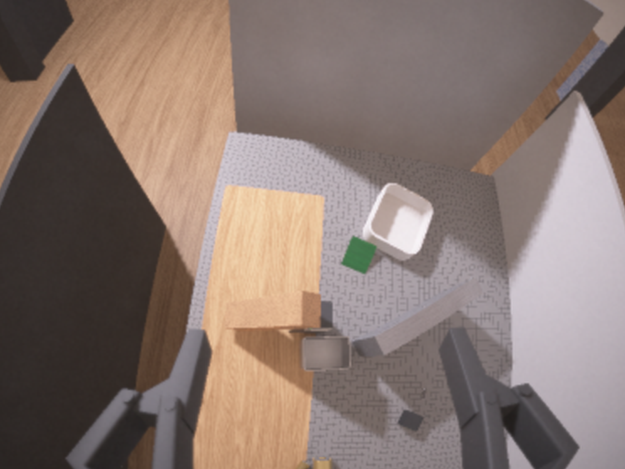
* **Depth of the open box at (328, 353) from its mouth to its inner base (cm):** 5.6
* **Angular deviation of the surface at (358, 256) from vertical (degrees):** 71
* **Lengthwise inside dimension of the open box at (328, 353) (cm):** 7.7
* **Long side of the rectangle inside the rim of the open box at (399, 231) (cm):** 12.7
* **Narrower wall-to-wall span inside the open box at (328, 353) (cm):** 5.4
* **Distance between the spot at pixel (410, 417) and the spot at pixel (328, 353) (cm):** 20.2
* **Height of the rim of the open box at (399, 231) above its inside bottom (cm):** 4.0
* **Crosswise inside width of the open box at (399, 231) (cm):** 10.9
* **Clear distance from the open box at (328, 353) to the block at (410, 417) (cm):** 15.4
